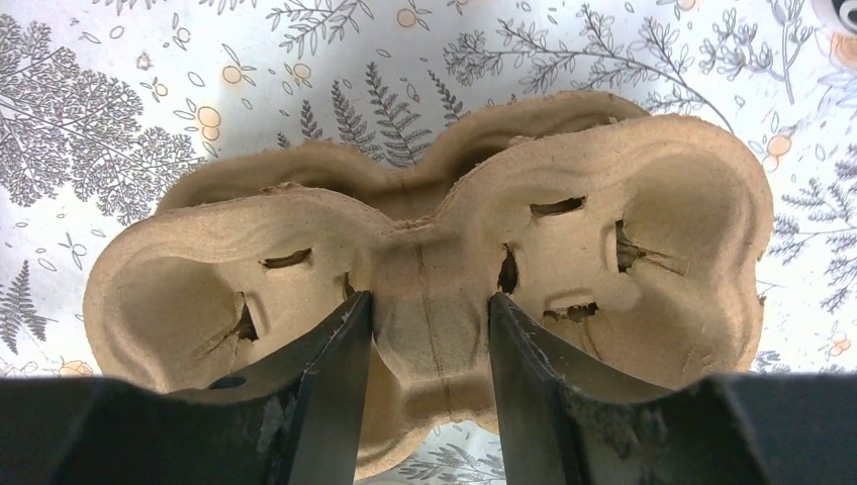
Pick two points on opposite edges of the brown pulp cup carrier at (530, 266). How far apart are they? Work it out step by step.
Real size: about 21.1 cm
Endpoints: (98, 362), (772, 213)
Size in pixels = sqrt((772 - 98)^2 + (362 - 213)^2) = 690 px
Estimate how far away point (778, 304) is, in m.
0.263
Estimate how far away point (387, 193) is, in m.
0.162
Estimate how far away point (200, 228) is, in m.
0.125
